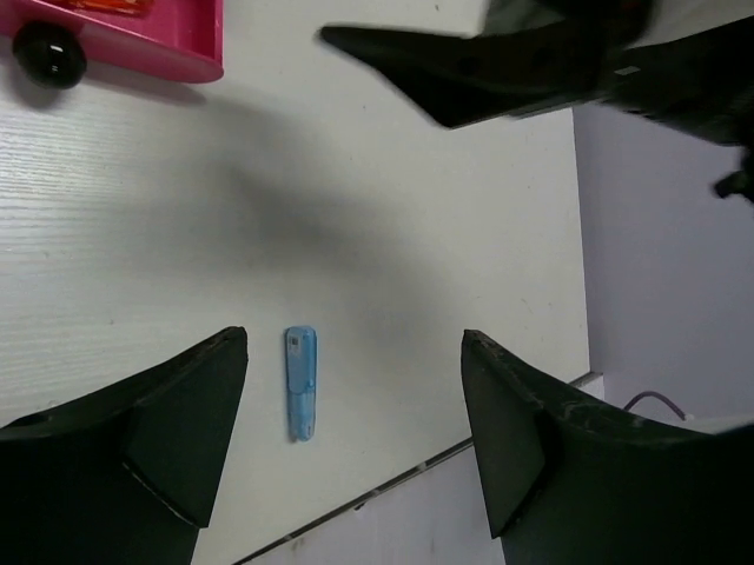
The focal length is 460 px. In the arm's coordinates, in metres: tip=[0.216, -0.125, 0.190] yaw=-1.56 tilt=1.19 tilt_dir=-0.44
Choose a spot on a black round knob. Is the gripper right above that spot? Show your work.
Black round knob: at (48, 52)
Spot straight below the gripper: (136, 336)
Error right in the image ~ -0.061 m
Error up in the image ~ 0.135 m
Image right, in the arm's axes = (cos(yaw), sin(yaw)) = (cos(-1.56), sin(-1.56)) = (0.011, -1.000)
Image up, in the arm's axes = (-sin(yaw), cos(yaw)) = (1.000, 0.011)
Move = error right * image right + error up * image up = -0.061 * (0.011, -1.000) + 0.135 * (1.000, 0.011) = (0.134, 0.062) m
New position = tip + move = (0.216, -0.125) + (0.134, 0.062) = (0.350, -0.063) m
Length of the move = sqrt(0.134**2 + 0.062**2) = 0.148 m
Lined up (within 0.02 m)? 0.148 >= 0.02, so no
